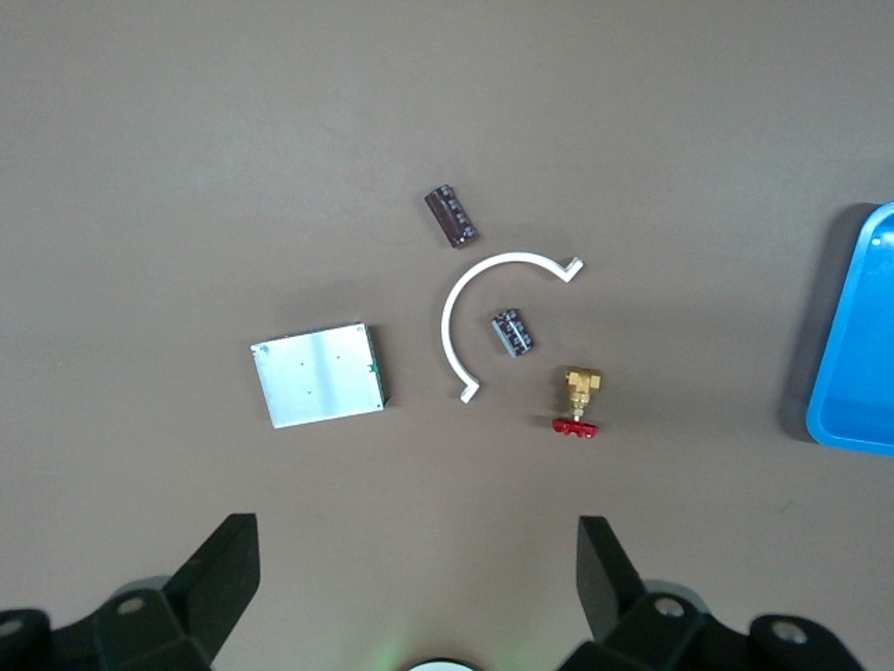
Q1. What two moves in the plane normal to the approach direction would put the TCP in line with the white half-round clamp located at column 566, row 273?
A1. Right 0.131 m, up 0.098 m

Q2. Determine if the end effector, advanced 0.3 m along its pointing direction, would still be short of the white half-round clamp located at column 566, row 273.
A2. Yes

